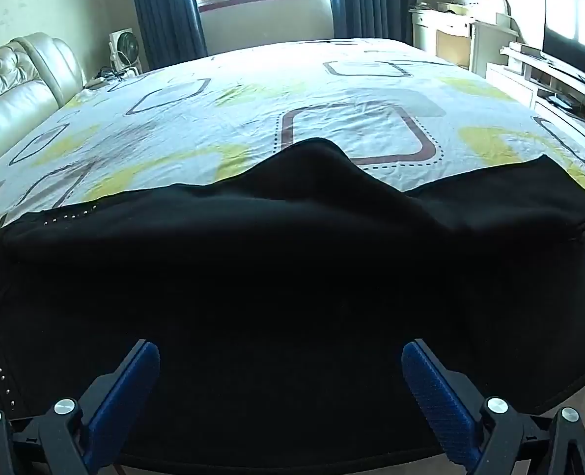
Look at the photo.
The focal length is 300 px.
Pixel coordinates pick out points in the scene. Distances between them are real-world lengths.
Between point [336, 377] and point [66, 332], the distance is 8 inches.
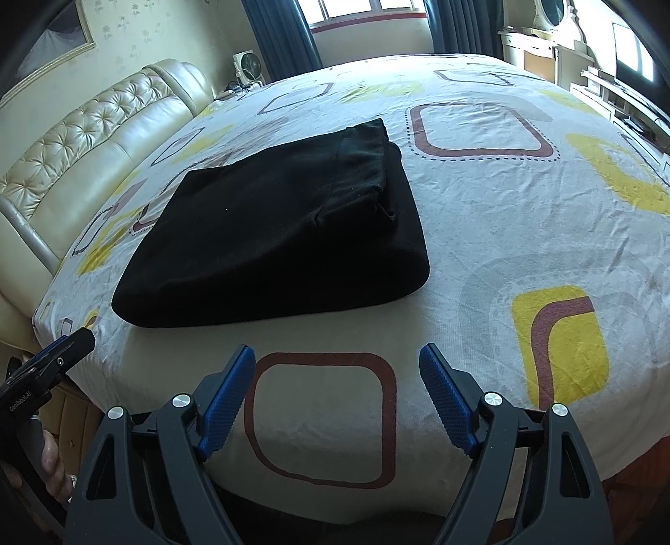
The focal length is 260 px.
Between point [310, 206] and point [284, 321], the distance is 3 inches.
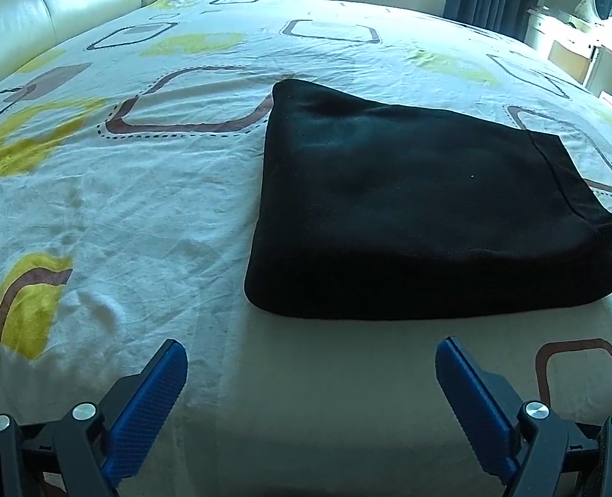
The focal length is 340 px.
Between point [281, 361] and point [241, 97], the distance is 13 inches.
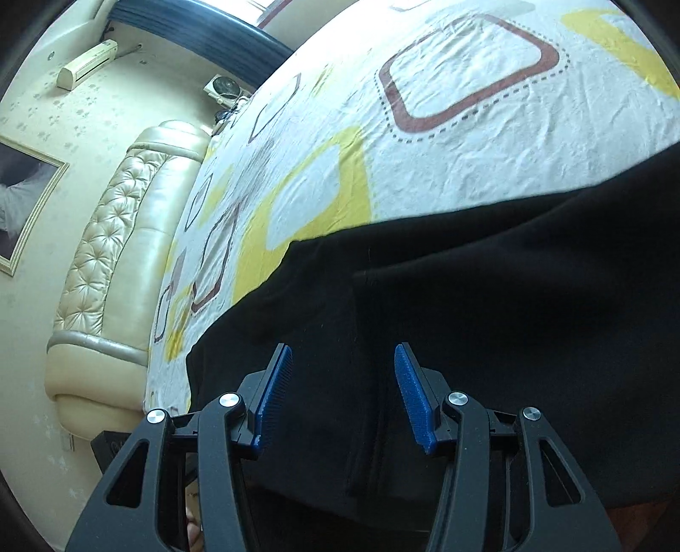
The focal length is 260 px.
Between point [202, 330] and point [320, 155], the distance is 14 inches.
